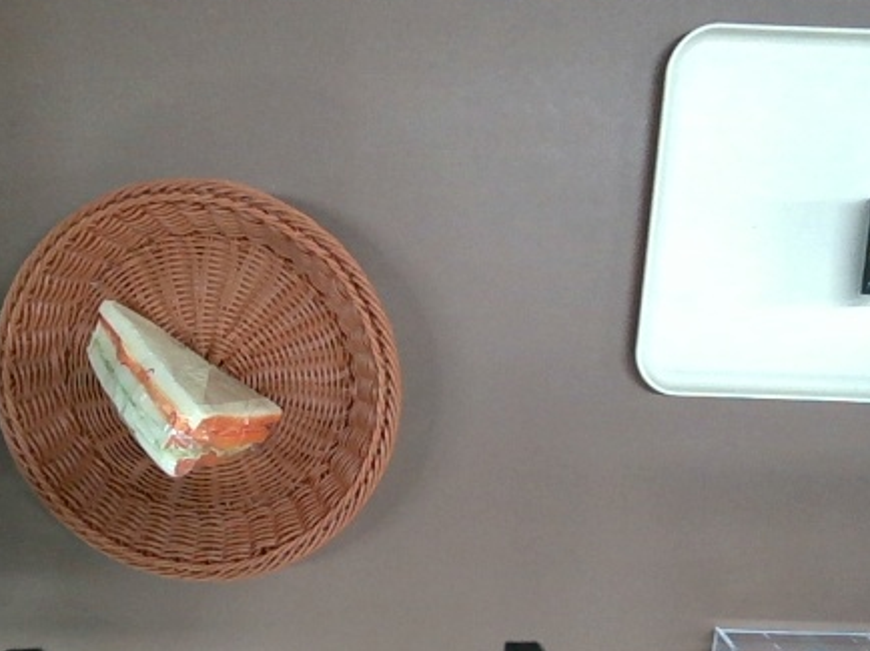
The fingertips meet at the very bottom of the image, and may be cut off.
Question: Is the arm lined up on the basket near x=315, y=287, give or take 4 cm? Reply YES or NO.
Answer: NO.

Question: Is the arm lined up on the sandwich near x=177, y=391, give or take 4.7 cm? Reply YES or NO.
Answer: NO.

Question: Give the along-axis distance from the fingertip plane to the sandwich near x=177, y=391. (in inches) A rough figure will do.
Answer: About 13 in.

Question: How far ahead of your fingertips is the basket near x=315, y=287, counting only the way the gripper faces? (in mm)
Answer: About 426 mm.

